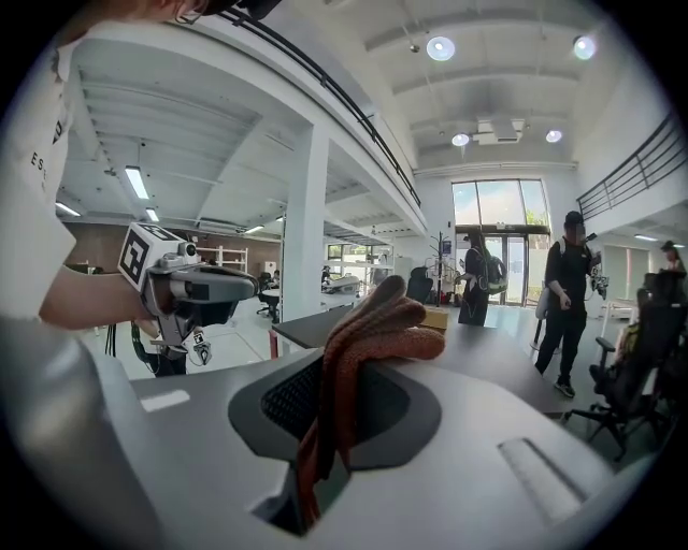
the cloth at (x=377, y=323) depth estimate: 0.09 meters
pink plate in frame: no
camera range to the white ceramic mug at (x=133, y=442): white ceramic mug not visible
